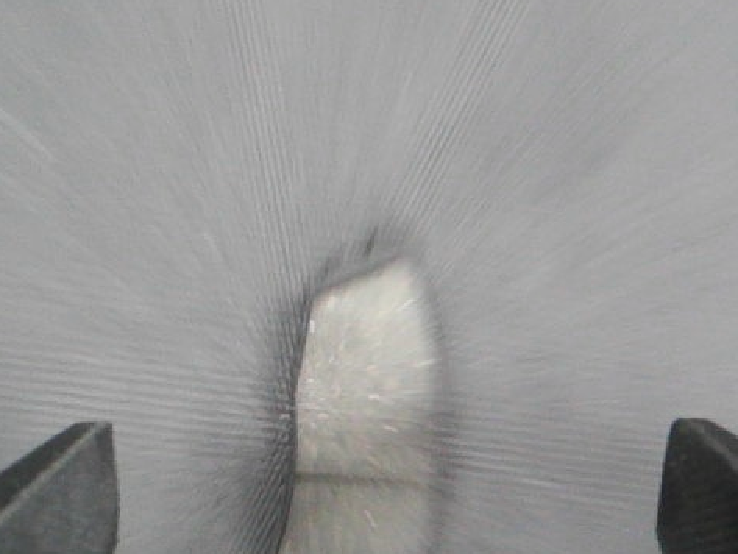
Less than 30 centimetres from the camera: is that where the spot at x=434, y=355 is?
yes

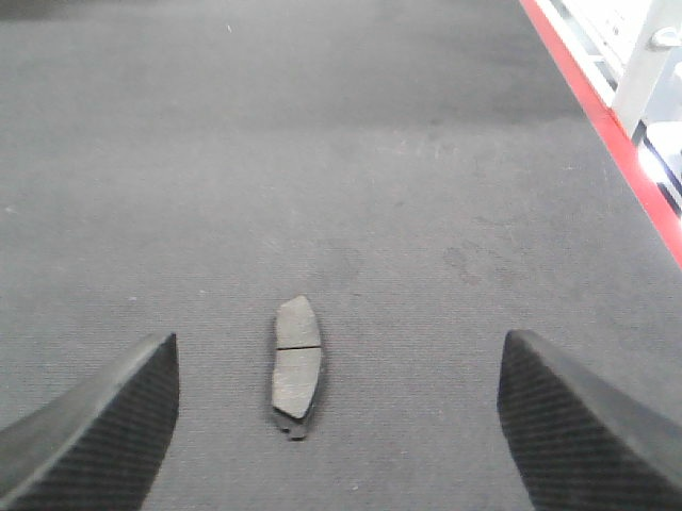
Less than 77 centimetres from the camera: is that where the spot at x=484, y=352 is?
yes

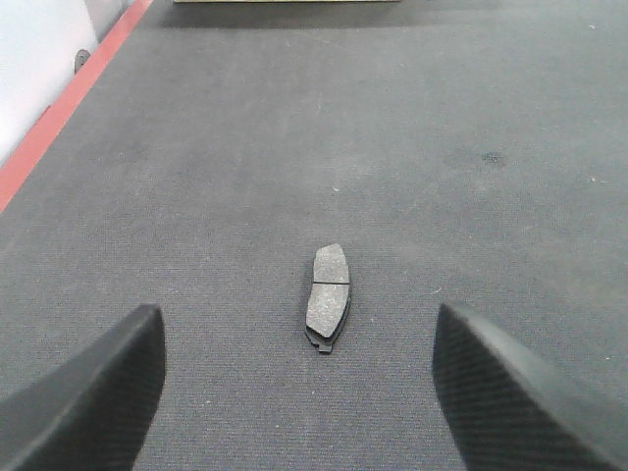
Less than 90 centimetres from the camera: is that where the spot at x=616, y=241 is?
yes

